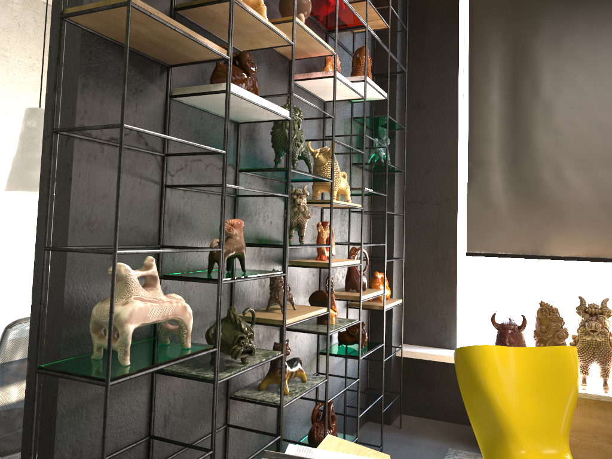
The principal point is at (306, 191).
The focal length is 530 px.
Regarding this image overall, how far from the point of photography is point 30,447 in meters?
1.44

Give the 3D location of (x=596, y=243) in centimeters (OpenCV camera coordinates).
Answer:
(210, 38, 381)

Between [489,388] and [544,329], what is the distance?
0.84 metres

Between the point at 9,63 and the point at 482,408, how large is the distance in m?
2.59

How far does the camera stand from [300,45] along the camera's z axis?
2.68 meters

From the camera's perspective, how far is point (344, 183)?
121 inches

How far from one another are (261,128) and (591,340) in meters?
2.41

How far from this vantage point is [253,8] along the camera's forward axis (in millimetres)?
2244

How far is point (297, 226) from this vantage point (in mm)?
2508

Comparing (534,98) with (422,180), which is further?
(422,180)

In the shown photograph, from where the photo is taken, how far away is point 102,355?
5.14 ft

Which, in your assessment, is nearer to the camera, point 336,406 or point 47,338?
point 47,338

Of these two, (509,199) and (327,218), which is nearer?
(327,218)

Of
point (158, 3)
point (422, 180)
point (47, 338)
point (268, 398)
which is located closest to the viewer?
point (47, 338)

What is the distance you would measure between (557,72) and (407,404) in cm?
286

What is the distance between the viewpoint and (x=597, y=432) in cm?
319

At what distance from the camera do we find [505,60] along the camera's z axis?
4.20 meters

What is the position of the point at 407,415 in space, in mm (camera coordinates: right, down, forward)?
(818, 1813, 4270)

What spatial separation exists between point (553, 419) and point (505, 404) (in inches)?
10.1

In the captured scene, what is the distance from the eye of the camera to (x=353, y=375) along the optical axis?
381 centimetres

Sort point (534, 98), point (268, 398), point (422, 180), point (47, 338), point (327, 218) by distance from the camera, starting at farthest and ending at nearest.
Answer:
point (422, 180)
point (534, 98)
point (327, 218)
point (268, 398)
point (47, 338)

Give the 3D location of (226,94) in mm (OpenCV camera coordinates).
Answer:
(-278, -341, 1857)

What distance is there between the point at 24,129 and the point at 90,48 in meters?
0.33
